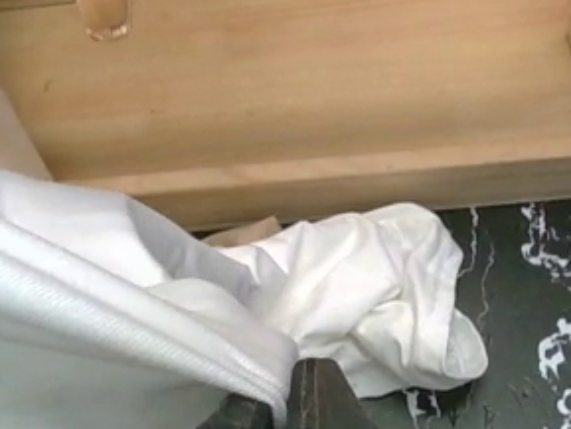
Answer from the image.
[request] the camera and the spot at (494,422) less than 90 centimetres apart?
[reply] yep
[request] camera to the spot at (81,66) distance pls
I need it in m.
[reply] 0.632 metres
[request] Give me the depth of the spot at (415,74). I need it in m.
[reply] 0.592 metres
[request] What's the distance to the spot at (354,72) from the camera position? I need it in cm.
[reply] 59.9 centimetres
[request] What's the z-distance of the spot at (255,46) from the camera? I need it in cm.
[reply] 62.2 centimetres
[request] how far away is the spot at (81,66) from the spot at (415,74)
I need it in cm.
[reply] 26.1 centimetres
